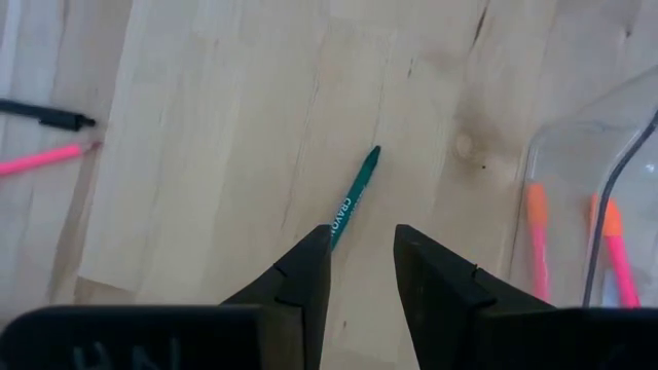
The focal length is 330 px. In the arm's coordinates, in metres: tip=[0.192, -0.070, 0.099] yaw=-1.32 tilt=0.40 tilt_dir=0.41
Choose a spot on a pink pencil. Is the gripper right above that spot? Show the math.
Pink pencil: pixel (72, 150)
Spot straight below the gripper: (359, 225)
Error right in the picture ≈ -0.208 m
Error up in the picture ≈ 0.052 m
Picture right, in the arm's axes = (cos(yaw), sin(yaw)) = (cos(-1.32), sin(-1.32)) = (0.248, -0.969)
Picture up, in the arm's axes = (-sin(yaw), cos(yaw)) = (0.969, 0.248)
Move = error right × picture right + error up × picture up = -0.208 × (0.248, -0.969) + 0.052 × (0.969, 0.248) = (-0.001, 0.214) m
New position = tip + move = (0.192, -0.070) + (-0.001, 0.214) = (0.191, 0.144) m
Length of the move = √((-0.001)² + 0.214²) = 0.214 m
Lined up (within 0.02 m)? 0.214 ≥ 0.02, so no
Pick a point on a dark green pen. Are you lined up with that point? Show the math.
Dark green pen: pixel (364, 175)
Spot straight below the gripper: (359, 225)
Error right in the picture ≈ 0.003 m
Error up in the picture ≈ 0.033 m
Picture right, in the arm's axes = (cos(yaw), sin(yaw)) = (cos(-1.32), sin(-1.32)) = (0.248, -0.969)
Picture up, in the arm's axes = (-sin(yaw), cos(yaw)) = (0.969, 0.248)
Move = error right × picture right + error up × picture up = 0.003 × (0.248, -0.969) + 0.033 × (0.969, 0.248) = (0.033, 0.005) m
New position = tip + move = (0.192, -0.070) + (0.033, 0.005) = (0.225, -0.065) m
Length of the move = √(0.033² + 0.005²) = 0.033 m
Lined up (within 0.02 m)? 0.033 ≥ 0.02, so no
